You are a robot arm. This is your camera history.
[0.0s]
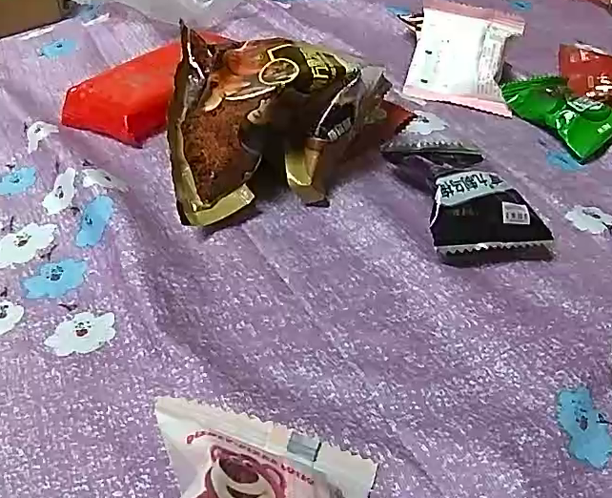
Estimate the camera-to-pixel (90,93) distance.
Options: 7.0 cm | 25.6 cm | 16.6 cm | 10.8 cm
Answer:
25.6 cm
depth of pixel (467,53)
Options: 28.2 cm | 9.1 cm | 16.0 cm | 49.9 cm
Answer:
28.2 cm
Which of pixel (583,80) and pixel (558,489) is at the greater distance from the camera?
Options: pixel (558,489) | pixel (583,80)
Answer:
pixel (583,80)
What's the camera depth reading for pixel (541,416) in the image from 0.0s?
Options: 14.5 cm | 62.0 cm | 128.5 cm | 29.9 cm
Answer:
14.5 cm
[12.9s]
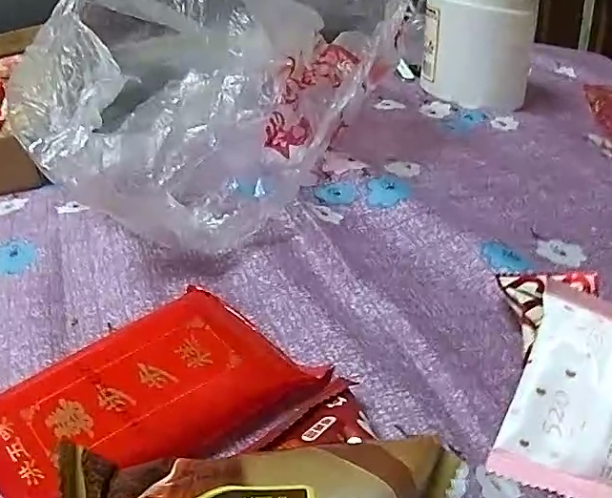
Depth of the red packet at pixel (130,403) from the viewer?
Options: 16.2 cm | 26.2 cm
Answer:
16.2 cm
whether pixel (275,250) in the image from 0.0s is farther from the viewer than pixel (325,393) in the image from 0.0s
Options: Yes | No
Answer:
Yes
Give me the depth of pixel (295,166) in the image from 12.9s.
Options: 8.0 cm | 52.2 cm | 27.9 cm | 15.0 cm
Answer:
27.9 cm
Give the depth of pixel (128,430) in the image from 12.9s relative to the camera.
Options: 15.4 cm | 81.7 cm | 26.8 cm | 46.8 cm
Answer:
15.4 cm
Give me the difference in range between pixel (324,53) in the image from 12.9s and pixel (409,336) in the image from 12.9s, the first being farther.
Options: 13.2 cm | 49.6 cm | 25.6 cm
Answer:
13.2 cm
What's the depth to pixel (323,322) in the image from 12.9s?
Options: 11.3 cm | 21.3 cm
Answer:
21.3 cm
